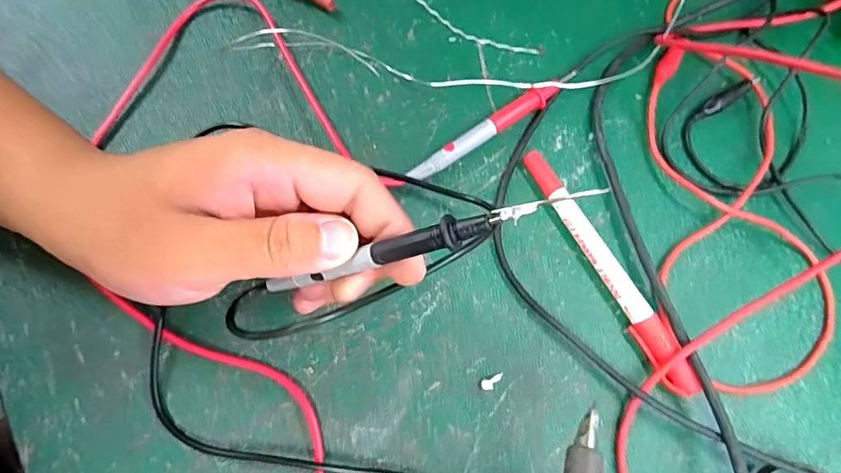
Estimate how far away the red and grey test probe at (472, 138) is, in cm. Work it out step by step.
Edges: (410, 176), (556, 86)
Physical span across the view ~ 9.2 cm
Span in pixels = sqrt((556 - 410)**2 + (176 - 86)**2) = 172 px
Focal length ~ 510 px
Depth = focal length * physical span / span in pixels = 510 * 9.2 / 172 = 27.3 cm
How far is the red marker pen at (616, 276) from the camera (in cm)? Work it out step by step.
Edges: (529, 151), (692, 395)
Physical span across the view ~ 14.7 cm
Span in pixels = sqrt((692 - 529)**2 + (395 - 151)**2) = 293 px
Depth = focal length * physical span / span in pixels = 510 * 14.7 / 293 = 25.6 cm
